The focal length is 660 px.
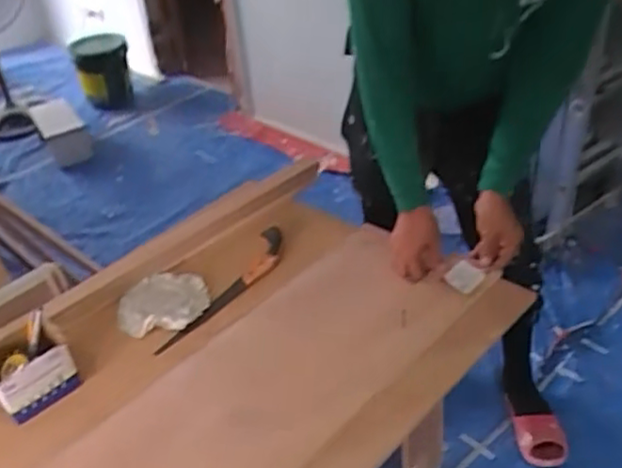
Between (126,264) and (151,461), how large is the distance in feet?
1.691

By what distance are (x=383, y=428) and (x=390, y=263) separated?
39.2 cm

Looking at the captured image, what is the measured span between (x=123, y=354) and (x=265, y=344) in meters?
0.262

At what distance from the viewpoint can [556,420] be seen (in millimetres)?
1681

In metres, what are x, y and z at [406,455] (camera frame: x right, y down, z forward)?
(0.212, 0.490, 1.463)

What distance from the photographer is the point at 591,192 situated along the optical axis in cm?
262.9

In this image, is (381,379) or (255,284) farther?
(255,284)

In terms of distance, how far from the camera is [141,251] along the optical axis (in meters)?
1.449

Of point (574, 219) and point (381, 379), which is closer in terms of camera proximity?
point (381, 379)

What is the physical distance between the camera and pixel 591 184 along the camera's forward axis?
2583mm

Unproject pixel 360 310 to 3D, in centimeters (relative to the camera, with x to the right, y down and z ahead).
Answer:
(8.7, 13.4, 116.2)

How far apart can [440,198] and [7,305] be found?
1567 millimetres

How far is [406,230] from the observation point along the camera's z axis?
49.28 inches

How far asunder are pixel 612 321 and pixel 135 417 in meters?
1.554

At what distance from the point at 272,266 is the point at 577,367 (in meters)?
1.072

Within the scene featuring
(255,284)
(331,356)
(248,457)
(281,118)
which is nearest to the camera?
(248,457)

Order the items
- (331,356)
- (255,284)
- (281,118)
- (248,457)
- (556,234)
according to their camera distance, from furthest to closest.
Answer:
(281,118) > (556,234) > (255,284) > (331,356) > (248,457)

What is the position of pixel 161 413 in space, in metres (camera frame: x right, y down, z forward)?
(-0.238, 0.286, 1.037)

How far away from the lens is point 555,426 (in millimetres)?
1672

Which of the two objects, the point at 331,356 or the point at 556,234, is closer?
the point at 331,356

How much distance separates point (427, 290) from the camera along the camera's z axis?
3.916ft

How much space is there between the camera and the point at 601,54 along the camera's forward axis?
211.2cm

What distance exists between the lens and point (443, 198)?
2.473 m
